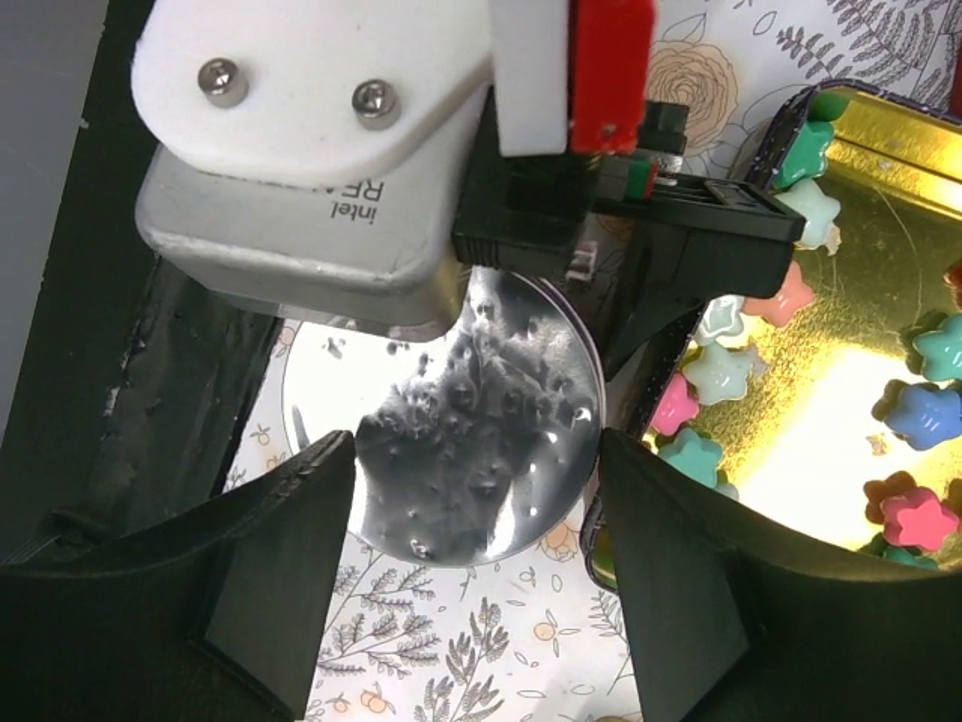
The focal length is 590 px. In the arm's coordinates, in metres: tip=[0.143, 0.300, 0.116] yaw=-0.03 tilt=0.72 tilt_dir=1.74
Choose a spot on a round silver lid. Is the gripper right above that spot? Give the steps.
Round silver lid: at (475, 421)
Going straight down, the gripper lands at: (476, 443)
Error right in the picture: about 0.000 m
Error up in the picture: about 0.006 m
Picture right, in the arm's axes = (cos(yaw), sin(yaw)) = (cos(-0.03), sin(-0.03)) = (1.000, -0.030)
Picture up, in the arm's axes = (-sin(yaw), cos(yaw)) = (0.030, 1.000)
Move = error right * picture right + error up * picture up = 0.000 * (1.000, -0.030) + 0.006 * (0.030, 1.000) = (0.000, 0.006) m
Target = tip + move = (0.143, 0.300) + (0.000, 0.006) = (0.143, 0.306) m
Length of the move = sqrt(0.000^2 + 0.006^2) = 0.006 m
Lined up (within 0.02 m)? 0.006 < 0.02, so yes
